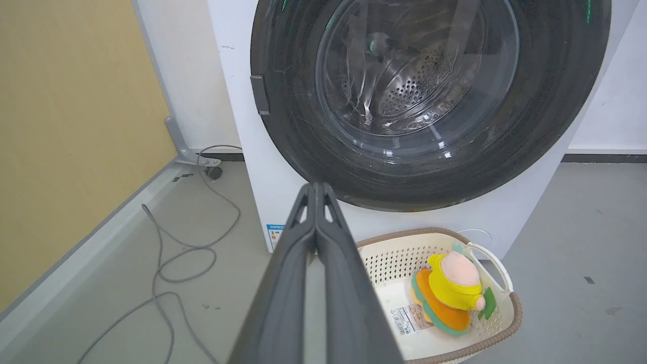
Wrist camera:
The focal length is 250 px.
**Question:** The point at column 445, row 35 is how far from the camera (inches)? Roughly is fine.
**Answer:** That's 15 inches.

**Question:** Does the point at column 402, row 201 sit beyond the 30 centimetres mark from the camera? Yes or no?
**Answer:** Yes

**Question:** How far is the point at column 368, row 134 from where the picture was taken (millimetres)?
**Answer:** About 490 millimetres from the camera.

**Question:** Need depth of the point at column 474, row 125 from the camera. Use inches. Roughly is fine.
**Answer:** The depth is 17 inches.

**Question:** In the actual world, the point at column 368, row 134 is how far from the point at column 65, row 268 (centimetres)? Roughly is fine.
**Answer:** The distance is about 90 centimetres.

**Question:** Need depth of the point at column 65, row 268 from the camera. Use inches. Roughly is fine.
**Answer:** Looks like 26 inches.

